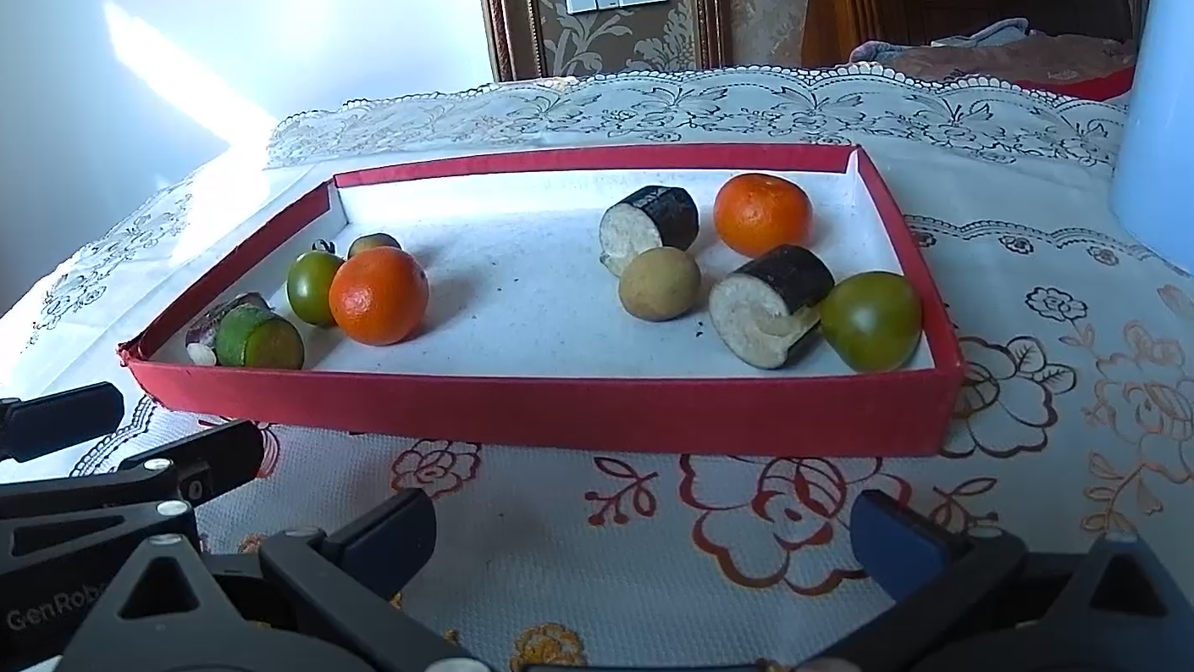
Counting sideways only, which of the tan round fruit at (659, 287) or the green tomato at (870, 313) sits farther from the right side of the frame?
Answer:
the tan round fruit
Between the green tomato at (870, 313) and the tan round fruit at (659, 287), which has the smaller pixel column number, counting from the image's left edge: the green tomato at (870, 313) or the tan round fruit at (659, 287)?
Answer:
the tan round fruit
